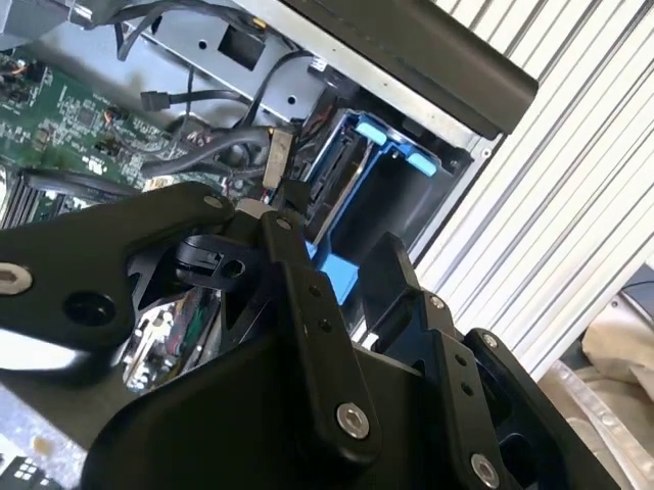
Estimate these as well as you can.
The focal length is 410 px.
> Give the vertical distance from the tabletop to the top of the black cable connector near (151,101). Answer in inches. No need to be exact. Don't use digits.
two inches
